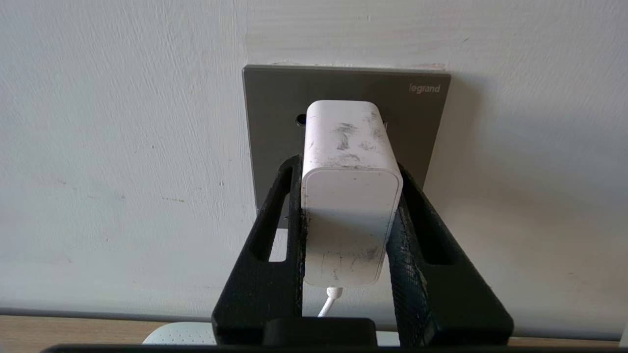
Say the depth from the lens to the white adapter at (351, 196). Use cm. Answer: About 9.9 cm.
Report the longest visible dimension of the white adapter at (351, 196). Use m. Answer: About 0.072 m.
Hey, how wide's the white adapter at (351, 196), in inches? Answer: About 1.2 in.
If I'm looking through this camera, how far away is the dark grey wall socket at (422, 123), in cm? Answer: About 15.0 cm.
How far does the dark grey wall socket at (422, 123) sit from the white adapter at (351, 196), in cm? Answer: About 7.2 cm.
